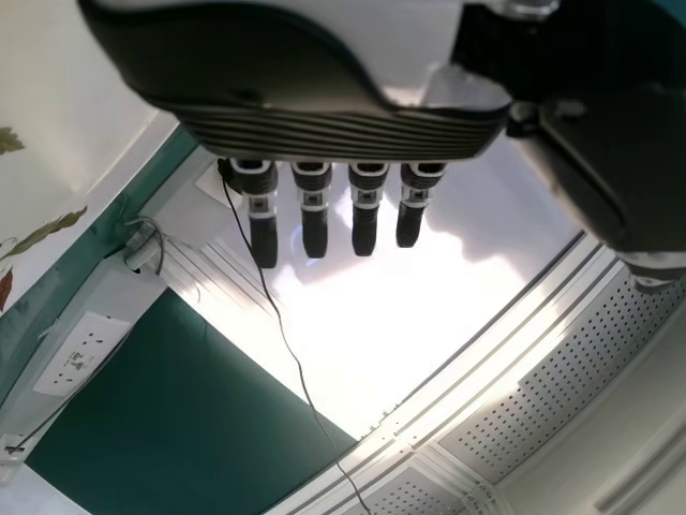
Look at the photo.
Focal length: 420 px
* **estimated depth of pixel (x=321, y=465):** 670 mm
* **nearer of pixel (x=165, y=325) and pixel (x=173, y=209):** pixel (x=173, y=209)
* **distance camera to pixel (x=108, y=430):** 593 mm
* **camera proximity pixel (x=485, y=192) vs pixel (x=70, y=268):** pixel (x=70, y=268)
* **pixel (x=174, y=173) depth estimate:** 465 mm
